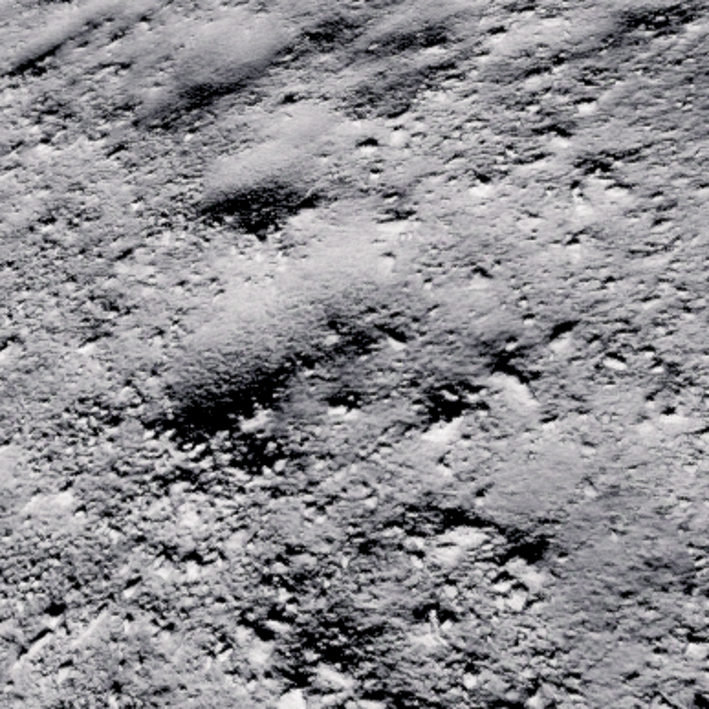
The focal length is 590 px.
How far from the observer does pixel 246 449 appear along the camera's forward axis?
83.3 inches

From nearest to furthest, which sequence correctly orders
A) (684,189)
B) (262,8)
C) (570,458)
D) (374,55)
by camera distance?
(570,458)
(684,189)
(374,55)
(262,8)

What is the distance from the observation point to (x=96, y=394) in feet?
8.38

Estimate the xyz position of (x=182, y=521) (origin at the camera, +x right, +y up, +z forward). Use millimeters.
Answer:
(-601, -587, 2057)

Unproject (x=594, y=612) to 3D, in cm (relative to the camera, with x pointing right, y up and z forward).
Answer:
(59, -64, 141)

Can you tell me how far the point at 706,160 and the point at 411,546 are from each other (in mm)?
1657

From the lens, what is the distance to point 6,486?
2468mm

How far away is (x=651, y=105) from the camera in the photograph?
2.25 meters

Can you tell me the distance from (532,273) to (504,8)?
1660mm

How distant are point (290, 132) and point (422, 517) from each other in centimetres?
214

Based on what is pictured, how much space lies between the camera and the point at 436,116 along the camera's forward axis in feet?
8.78

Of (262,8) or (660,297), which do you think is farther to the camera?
(262,8)

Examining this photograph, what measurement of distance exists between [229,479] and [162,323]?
90 centimetres

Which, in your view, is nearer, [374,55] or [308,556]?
[308,556]

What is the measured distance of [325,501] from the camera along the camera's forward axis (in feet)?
6.16

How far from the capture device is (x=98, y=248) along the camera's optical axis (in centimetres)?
312

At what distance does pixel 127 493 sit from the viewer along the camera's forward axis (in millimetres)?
2213

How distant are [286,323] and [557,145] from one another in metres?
1.28

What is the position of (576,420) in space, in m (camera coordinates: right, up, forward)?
(0.65, -0.20, 1.69)

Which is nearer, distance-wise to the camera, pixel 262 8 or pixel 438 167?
pixel 438 167

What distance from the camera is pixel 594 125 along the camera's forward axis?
7.56 ft

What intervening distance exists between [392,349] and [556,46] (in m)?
1.63

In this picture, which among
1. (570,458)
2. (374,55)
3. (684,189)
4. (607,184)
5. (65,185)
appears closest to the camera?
(570,458)
